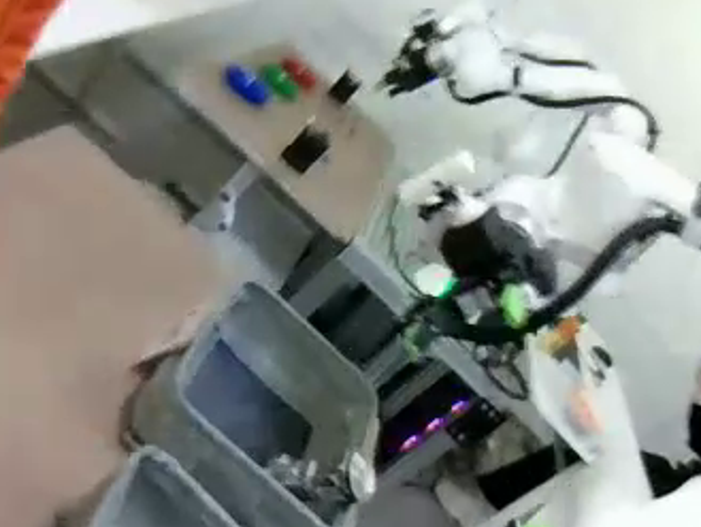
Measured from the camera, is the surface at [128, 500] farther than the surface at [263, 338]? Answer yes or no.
No.

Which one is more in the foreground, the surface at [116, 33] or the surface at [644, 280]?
The surface at [116, 33].

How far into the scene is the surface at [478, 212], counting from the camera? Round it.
Around 0.7 meters.

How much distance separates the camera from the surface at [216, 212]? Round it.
Around 2.0 meters.

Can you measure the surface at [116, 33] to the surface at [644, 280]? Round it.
Around 2.7 meters.

